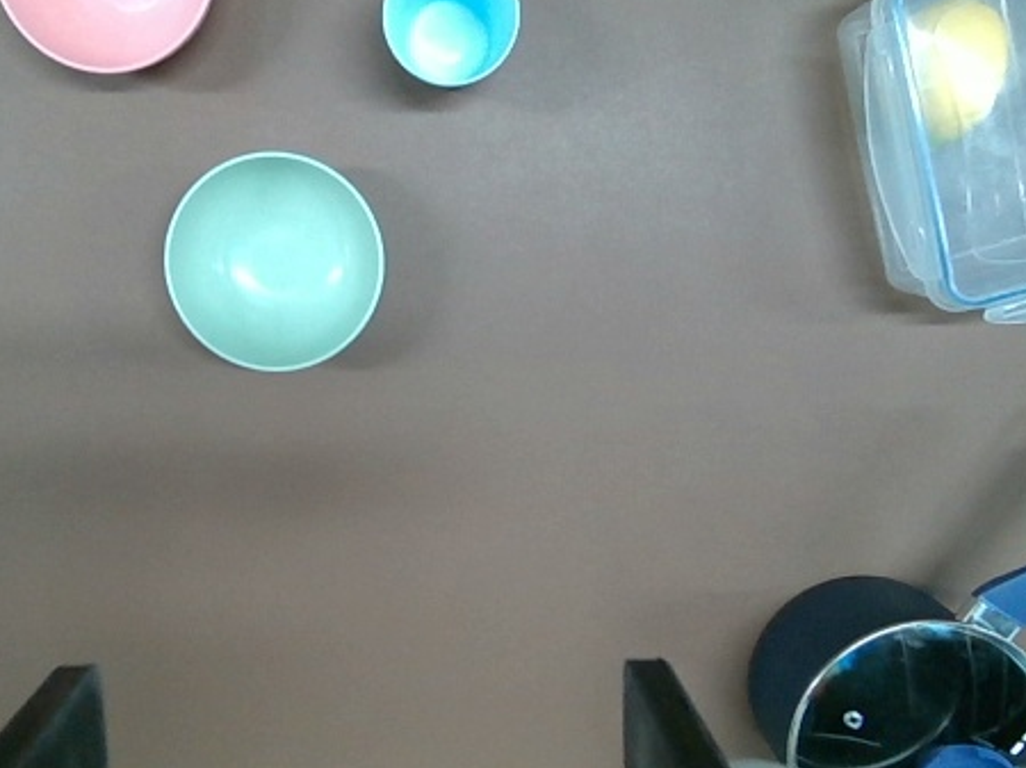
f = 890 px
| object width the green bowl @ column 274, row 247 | 13.7 centimetres |
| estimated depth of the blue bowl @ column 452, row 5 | 57.6 centimetres |
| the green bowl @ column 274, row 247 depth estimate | 59.0 centimetres |
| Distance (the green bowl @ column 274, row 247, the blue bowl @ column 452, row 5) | 19.7 centimetres |
